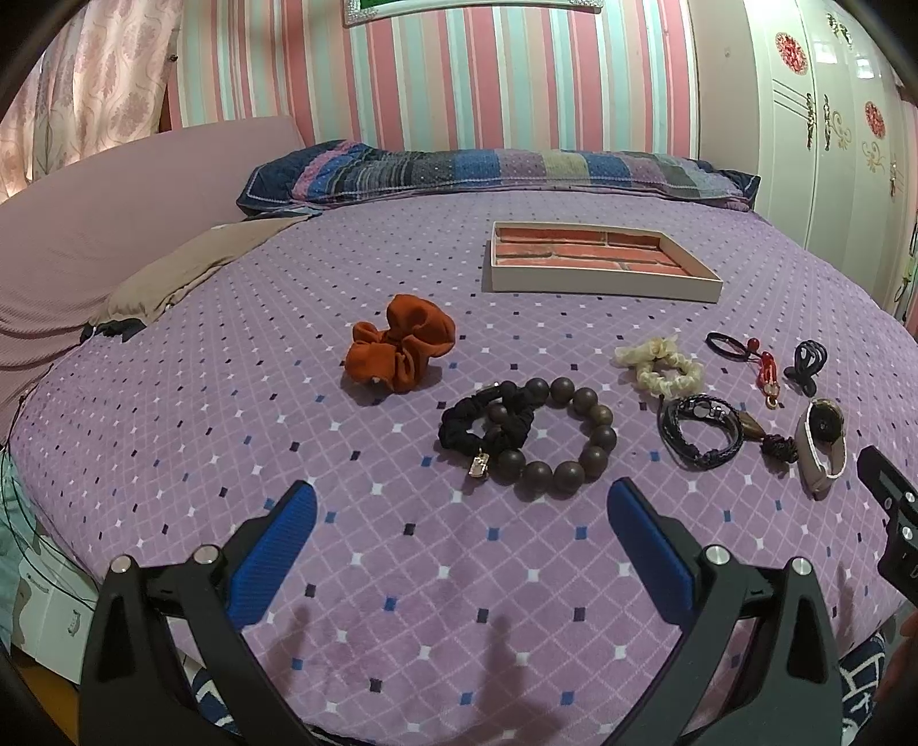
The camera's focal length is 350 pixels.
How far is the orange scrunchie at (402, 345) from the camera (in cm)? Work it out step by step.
Actual span ≈ 8.6 cm
Edge pixels: (360, 384), (433, 303)
Span in the image = √((433 - 360)² + (384 - 303)²) = 109 px
Distance = focal length × actual span / span in the image = 350 × 8.6 / 109 = 27.6 cm
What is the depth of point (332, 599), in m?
0.165
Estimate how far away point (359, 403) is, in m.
0.279
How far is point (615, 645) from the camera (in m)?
0.132
